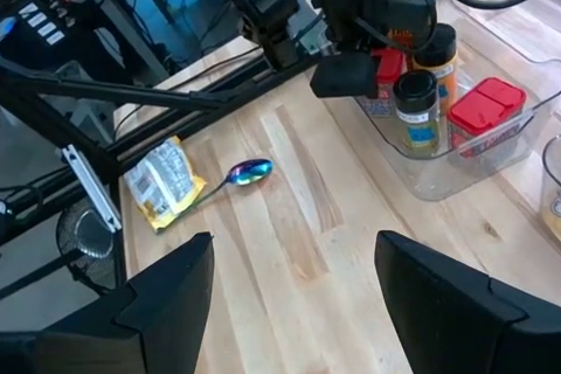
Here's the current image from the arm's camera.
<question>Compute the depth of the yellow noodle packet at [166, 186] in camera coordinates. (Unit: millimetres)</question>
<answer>567 mm</answer>
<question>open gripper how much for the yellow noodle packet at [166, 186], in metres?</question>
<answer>0.099 m</answer>
